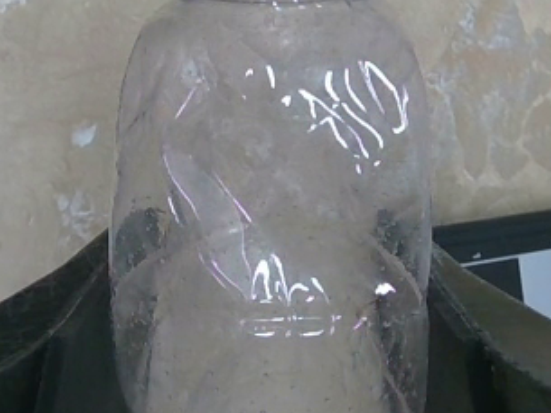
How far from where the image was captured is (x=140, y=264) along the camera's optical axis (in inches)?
3.67

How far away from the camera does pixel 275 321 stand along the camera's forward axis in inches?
3.49

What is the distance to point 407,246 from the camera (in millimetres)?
95

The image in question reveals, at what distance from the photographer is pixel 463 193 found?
29.8cm

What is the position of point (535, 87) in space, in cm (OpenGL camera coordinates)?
(11.3, 5.2, -30.5)

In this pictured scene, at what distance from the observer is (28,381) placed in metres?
0.07

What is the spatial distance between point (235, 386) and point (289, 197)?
25mm

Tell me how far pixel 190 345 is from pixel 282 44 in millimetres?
39

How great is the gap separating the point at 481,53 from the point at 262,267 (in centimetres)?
24.0

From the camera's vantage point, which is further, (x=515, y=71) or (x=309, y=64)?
(x=515, y=71)

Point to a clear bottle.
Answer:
(270,242)

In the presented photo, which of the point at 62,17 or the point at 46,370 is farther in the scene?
the point at 62,17

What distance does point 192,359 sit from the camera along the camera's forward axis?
0.300 ft

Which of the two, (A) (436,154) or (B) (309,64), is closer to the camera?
(B) (309,64)

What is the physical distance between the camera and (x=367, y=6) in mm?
93

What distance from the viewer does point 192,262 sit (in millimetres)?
89

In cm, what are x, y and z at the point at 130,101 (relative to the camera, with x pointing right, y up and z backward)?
(-1.9, 1.4, -9.5)

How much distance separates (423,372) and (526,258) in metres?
0.20
